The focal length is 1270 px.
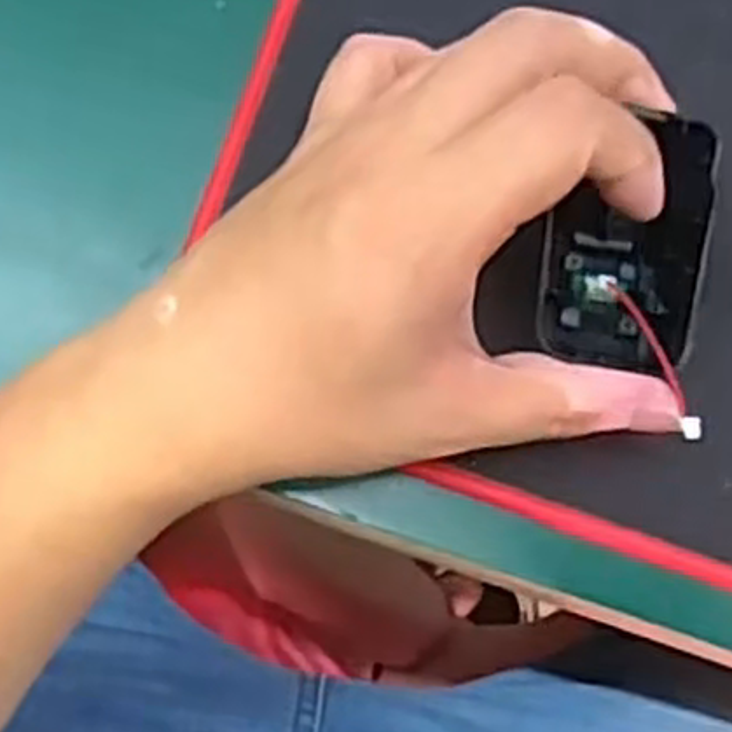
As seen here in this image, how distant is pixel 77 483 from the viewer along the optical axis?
313 mm

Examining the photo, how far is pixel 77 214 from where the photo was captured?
0.372 metres

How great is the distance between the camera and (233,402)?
1.018 feet

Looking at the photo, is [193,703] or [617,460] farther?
[193,703]

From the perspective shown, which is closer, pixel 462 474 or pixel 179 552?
pixel 462 474

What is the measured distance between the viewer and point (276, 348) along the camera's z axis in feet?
1.008

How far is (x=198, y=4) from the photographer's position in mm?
385

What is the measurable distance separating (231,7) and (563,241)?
0.411ft

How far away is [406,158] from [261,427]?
7.5cm

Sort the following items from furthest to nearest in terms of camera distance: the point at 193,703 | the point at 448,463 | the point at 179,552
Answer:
the point at 179,552, the point at 193,703, the point at 448,463

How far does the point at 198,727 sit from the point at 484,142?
0.314m

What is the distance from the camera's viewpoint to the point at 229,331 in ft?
1.027

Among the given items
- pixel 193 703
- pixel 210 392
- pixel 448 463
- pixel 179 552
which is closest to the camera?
pixel 210 392

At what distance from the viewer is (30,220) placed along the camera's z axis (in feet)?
1.217

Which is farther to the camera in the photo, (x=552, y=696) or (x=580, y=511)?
(x=552, y=696)

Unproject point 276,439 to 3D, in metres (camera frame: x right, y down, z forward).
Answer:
(-0.023, 0.018, 0.320)

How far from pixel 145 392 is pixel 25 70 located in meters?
0.125

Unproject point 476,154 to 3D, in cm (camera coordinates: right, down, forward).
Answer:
(2.6, -4.9, 29.7)

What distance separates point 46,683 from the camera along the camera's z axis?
52.5cm

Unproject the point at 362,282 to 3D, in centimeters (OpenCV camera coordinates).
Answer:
(-0.1, -2.0, 30.1)

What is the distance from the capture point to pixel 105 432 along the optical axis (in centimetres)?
31.3

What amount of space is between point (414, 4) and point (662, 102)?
9.6cm

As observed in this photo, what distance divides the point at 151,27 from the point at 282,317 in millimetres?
127
